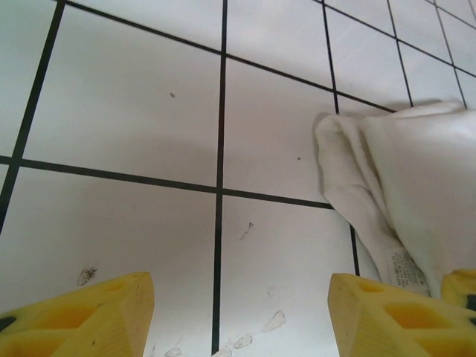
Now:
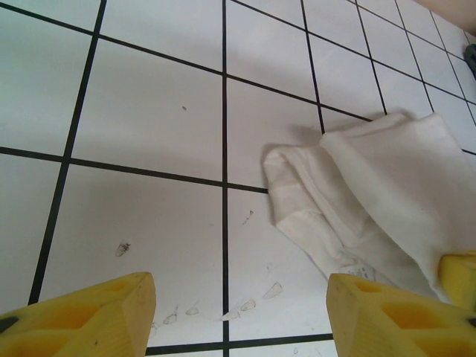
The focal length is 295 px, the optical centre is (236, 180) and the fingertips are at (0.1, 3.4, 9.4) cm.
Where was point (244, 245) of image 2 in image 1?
[240, 266]
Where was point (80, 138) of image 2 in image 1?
[36, 133]
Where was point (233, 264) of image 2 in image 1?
[225, 290]
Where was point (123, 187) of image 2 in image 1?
[90, 196]
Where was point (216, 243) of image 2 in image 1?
[205, 266]
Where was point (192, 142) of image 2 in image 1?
[180, 137]
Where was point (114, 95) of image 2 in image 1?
[84, 77]
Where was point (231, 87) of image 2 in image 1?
[231, 69]
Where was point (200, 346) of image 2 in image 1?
out of view
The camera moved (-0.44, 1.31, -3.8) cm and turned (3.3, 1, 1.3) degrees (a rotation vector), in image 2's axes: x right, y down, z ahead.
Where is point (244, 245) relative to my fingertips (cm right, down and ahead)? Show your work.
Same point in image 1: (240, 266)
Lens distortion: small
Corrected for the turn = (240, 266) rotated by (-3.3, -1, -1.3) degrees = (237, 285)
Disparity in y = 285 − 245 = 40 px
Pixels from centre = 285 − 180 = 105 px
Depth = (focal length × move down − pixels from centre × move ahead) / disparity = (295 × 1.31 − 105 × (-3.8)) / 40 = (386.45 − (-399)) / 40 = 785.45 / 40 = 19.6 cm
Right of the camera = (x − centre x) × depth / focal length = (244 − 236) × 19.6 / 295 = 0.5 cm
Down from the camera = (y − centre y) × depth / focal length = (245 − 180) × 19.6 / 295 = 4.3 cm
From the fingertips = (right, down, depth) − fingertips = (0.5, 4.3, 19.6) − (0.1, 3.4, 9.4) = (0.4, 0.9, 10.2) cm
Between the fingers? no
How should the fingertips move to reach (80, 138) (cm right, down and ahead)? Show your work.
Same point in image 1: (36, 133)
Lens distortion: small
Corrected for the turn = (36, 133) rotated by (-3.3, -1, -1.3) degrees = (29, 154)
Disparity in x = 29 − 80 = -51 px
Pixels from centre = 29 − 236 = -207 px
Depth = (focal length × move right − pixels from centre × move ahead) / disparity = (295 × (-0.44) − (-207) × (-3.8)) / (-51) = (-129.8 − 786.6) / (-51) = -916.4 / (-51) = 18.0 cm
Right of the camera = (x − centre x) × depth / focal length = (80 − 236) × 18.0 / 295 = -9.5 cm
Down from the camera = (y − centre y) × depth / focal length = (138 − 180) × 18.0 / 295 = -2.6 cm
From the fingertips = (right, down, depth) − fingertips = (-9.5, -2.6, 18.0) − (0.1, 3.4, 9.4) = (-9.6, -6.0, 8.6) cm
Between the fingers? no
